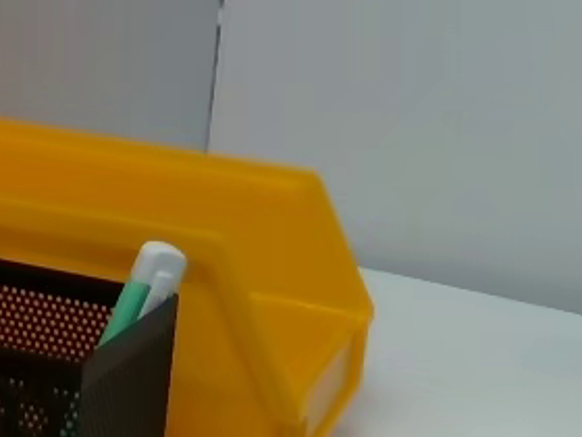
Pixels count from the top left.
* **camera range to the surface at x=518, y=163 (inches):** 34
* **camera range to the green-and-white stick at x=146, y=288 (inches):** 16
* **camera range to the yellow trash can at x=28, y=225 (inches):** 19
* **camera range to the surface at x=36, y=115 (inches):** 28
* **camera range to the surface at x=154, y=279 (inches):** 16
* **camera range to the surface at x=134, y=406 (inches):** 16
